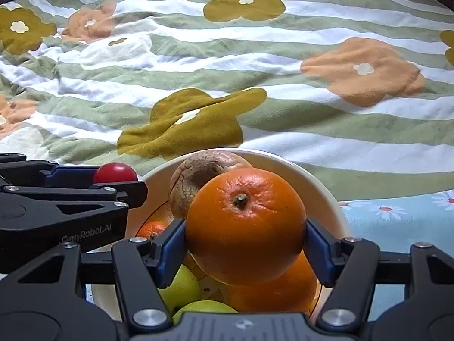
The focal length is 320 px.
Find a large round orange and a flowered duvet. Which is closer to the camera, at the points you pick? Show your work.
Large round orange: pixel (247, 217), depth ≈ 11.7 cm
Flowered duvet: pixel (373, 88), depth ≈ 62.9 cm
Comparison: 11.7 < 62.9
Closer to the camera: large round orange
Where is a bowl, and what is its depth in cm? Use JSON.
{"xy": [321, 205], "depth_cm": 24.3}
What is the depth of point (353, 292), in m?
0.066
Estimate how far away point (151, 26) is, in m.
0.908
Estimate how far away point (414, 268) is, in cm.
7.3
